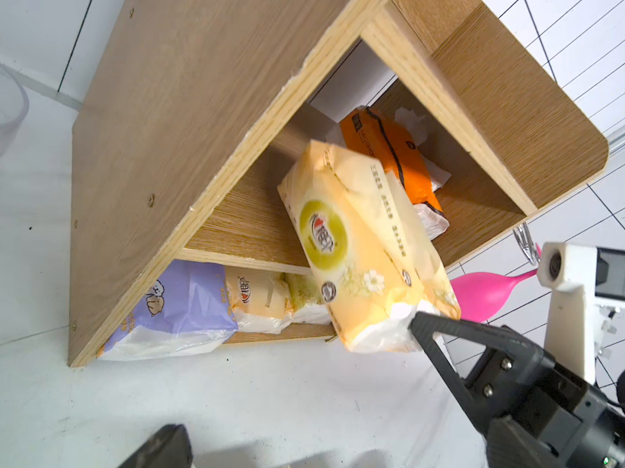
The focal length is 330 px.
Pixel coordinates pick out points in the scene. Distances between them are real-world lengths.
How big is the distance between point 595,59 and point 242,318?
703 mm

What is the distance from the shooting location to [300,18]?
5.31 inches

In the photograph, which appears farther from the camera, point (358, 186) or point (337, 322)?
point (358, 186)

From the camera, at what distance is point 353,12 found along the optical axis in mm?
118

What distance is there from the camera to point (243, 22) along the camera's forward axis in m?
0.168

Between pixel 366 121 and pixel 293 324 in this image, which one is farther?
pixel 293 324

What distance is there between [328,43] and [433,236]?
11.91 inches

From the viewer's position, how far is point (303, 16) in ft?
0.438

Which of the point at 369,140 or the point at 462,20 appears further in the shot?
the point at 462,20

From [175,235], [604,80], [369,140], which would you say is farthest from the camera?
[604,80]

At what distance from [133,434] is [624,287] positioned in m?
0.356

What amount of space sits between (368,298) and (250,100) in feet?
0.382

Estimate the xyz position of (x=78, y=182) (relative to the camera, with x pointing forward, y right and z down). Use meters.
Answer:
(0.342, -0.231, -0.048)

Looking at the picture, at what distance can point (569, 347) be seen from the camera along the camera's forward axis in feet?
0.622

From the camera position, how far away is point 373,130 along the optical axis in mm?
379

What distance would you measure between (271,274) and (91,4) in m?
0.331

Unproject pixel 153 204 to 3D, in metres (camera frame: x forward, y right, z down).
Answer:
(0.208, -0.097, -0.016)

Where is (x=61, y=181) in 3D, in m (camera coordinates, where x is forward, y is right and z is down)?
(0.352, -0.255, -0.050)

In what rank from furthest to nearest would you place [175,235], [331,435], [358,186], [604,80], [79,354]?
[604,80] → [331,435] → [79,354] → [358,186] → [175,235]

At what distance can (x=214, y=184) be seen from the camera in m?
0.164

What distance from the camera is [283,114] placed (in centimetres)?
14.3

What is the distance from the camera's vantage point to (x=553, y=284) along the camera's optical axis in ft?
0.674

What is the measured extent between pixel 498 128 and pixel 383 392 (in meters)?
0.400
